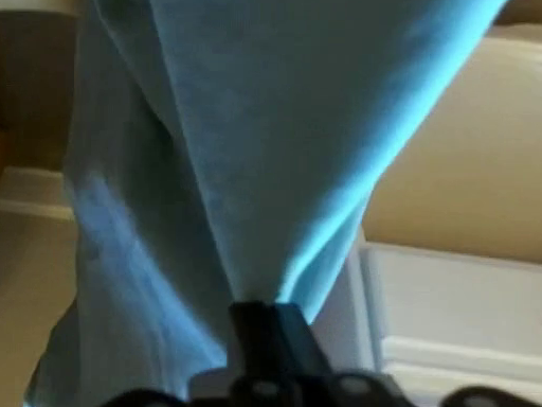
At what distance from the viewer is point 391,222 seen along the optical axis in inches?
44.30

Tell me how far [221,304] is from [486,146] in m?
0.923

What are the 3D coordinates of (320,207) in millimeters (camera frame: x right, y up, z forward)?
(9, -1, 157)

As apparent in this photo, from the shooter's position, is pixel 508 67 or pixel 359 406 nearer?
pixel 359 406

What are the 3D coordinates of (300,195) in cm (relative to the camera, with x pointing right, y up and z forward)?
(0.5, 0.1, 15.7)

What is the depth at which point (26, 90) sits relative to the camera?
1122 millimetres

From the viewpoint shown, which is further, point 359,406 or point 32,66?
point 32,66

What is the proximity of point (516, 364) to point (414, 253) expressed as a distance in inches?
4.72

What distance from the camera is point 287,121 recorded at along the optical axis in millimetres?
155

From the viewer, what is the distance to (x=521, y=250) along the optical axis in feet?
3.825

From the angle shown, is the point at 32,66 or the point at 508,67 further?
the point at 32,66

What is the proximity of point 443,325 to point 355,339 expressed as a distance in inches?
2.54

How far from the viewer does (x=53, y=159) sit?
1198 millimetres

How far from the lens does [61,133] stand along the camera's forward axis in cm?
117.0

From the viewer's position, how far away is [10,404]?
86.4 cm

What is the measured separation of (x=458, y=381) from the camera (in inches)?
21.53

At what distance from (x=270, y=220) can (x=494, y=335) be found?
0.470 metres

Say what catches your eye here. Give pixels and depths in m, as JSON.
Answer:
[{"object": "cloth", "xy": [285, 70], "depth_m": 0.154}]
